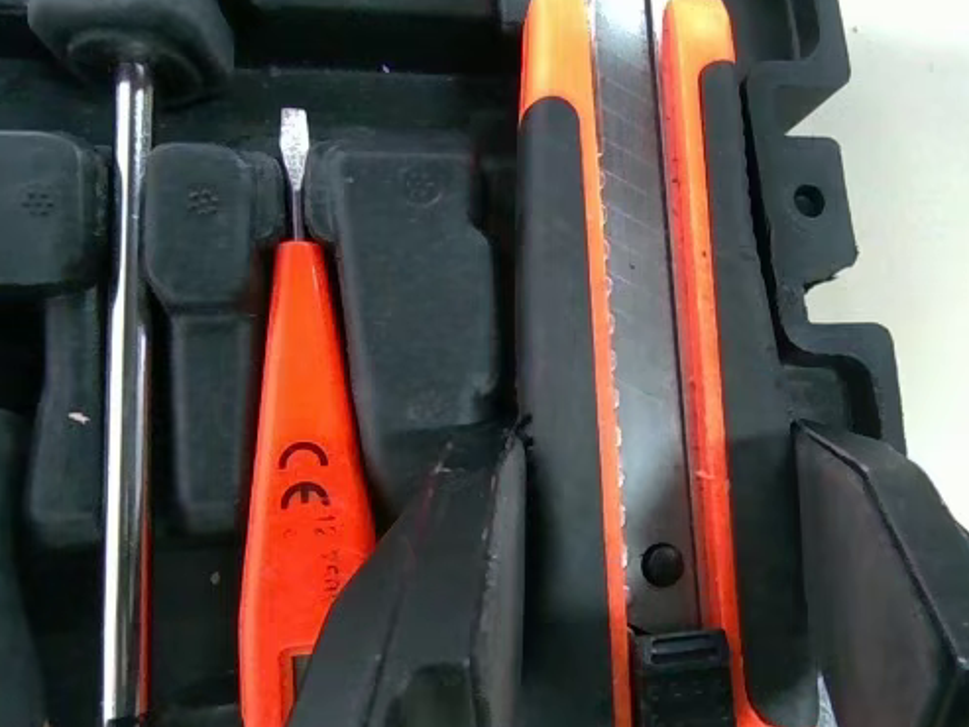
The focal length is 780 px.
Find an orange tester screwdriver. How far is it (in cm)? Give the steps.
Position in the image: (309, 531)
Endpoints: (256, 459), (360, 468)
Apparent span = √((360 − 256)² + (468 − 459)²) = 104 px
Real span ≈ 1.2 cm
Distance from the camera = focal length × real span / apparent span = 780 × 1.2 / 104 = 9.0 cm
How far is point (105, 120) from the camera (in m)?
0.102
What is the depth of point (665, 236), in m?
0.113
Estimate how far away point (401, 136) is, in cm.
10.4
